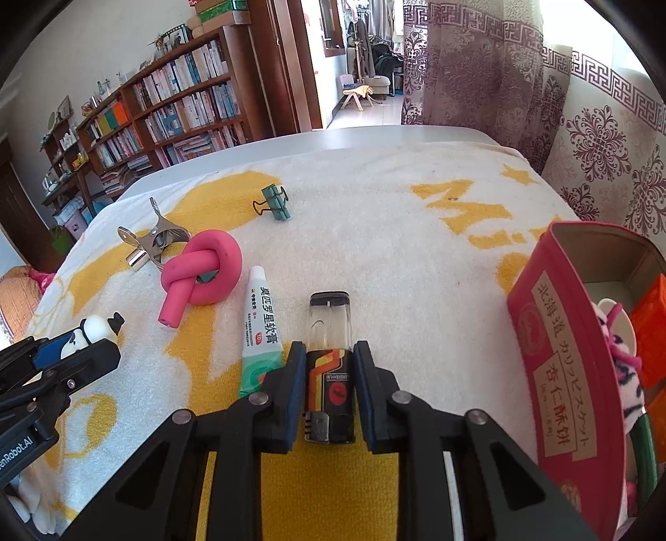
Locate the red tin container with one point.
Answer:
(558, 358)

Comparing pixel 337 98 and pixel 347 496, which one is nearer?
pixel 347 496

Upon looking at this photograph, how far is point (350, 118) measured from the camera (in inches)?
98.35

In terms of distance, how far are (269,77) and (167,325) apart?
1403mm

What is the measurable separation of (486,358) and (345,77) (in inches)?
145.90

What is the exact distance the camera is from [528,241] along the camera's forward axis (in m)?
0.161

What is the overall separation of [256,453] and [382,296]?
11.4cm

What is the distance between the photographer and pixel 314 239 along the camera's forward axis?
0.194 m

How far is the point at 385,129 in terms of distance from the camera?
36.9cm

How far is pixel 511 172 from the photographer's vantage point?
0.776 feet

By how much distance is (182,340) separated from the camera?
0.150 m

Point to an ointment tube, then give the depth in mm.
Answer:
(262, 329), 140 mm

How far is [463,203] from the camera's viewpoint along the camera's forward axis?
20.1cm

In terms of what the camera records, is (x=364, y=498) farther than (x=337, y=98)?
No

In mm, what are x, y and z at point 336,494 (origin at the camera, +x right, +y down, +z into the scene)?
(4, 94, 85)

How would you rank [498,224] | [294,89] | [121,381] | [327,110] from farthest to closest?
[327,110], [294,89], [498,224], [121,381]

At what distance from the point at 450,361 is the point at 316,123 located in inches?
103.74

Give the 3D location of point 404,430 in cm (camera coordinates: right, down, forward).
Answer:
(2.4, 4.6, 6.8)

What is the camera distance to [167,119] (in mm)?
1053
